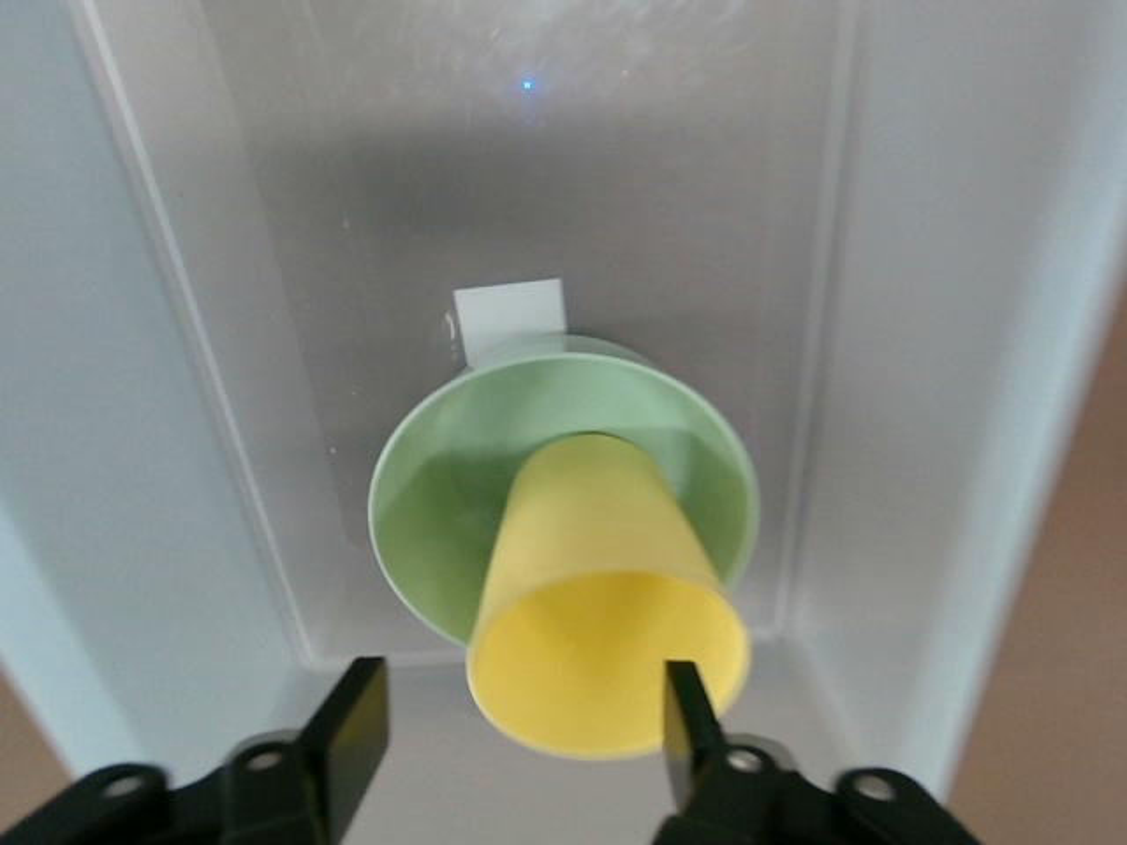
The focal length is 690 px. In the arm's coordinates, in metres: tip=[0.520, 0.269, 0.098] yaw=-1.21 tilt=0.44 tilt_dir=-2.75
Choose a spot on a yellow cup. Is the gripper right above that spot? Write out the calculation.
Yellow cup: at (604, 590)
Going straight down, the gripper lands at: (534, 472)
Offset right in the picture ≈ 0.024 m
Offset up in the picture ≈ -0.034 m
Picture right, in the arm's axes = (cos(yaw), sin(yaw)) = (cos(-1.21), sin(-1.21)) = (0.353, -0.936)
Picture up, in the arm's axes = (-sin(yaw), cos(yaw)) = (0.936, 0.353)
Move = offset right × picture right + offset up × picture up = 0.024 × (0.353, -0.936) + (-0.034) × (0.936, 0.353) = (-0.023, -0.034) m
Target = tip + move = (0.520, 0.269) + (-0.023, -0.034) = (0.497, 0.235) m
Distance to move = √((-0.023)² + (-0.034)²) = 0.041 m
Lined up (within 0.02 m)? 0.041 ≥ 0.02, so no
